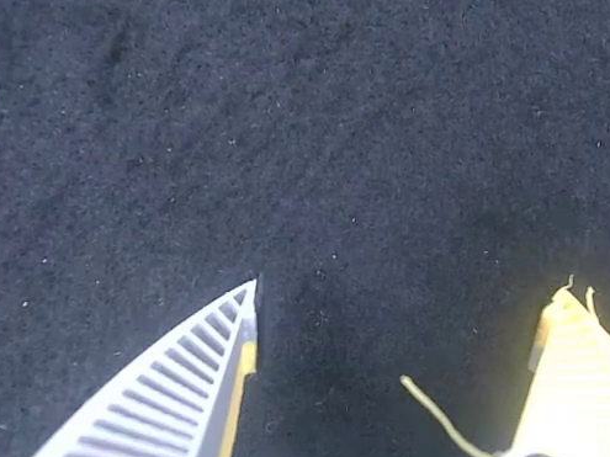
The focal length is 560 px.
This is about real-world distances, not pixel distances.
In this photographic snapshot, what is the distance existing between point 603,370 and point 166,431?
7.5 cm

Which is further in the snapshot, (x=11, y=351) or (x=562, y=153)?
(x=562, y=153)

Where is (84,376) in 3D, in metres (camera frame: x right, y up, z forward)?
(-0.057, -0.038, 0.150)

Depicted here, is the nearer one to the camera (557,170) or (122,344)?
(122,344)

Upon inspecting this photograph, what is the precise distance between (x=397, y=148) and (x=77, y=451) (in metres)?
0.124

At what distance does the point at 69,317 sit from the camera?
15.1cm

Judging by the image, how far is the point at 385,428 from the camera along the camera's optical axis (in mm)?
161

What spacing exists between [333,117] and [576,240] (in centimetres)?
8.9

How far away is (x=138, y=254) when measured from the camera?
0.157 meters

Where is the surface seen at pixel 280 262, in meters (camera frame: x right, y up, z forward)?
(-0.007, -0.010, 0.163)

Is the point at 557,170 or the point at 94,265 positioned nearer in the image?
the point at 94,265

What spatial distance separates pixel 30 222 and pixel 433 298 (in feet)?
0.380

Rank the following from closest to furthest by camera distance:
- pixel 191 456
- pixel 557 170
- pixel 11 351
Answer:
pixel 191 456, pixel 11 351, pixel 557 170

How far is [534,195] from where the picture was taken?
181 millimetres

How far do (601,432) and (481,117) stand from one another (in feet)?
0.400

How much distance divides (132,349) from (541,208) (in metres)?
0.132

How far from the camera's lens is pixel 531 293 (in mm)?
176

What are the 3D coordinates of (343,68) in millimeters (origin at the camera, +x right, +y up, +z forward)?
(12, 51, 176)

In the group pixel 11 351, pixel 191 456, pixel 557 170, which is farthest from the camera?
pixel 557 170

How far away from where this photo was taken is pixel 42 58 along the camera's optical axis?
6.31 inches

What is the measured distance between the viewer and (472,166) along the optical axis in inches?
7.05

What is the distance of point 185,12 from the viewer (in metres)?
0.169

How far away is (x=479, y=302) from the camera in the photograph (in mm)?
172
